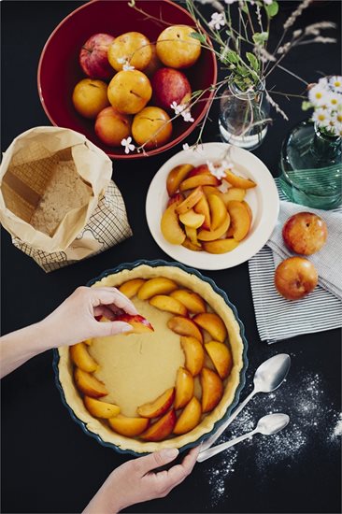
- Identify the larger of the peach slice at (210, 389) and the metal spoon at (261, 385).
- the metal spoon
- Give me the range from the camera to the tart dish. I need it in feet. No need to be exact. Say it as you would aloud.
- four feet
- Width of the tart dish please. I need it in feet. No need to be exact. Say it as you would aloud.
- one foot
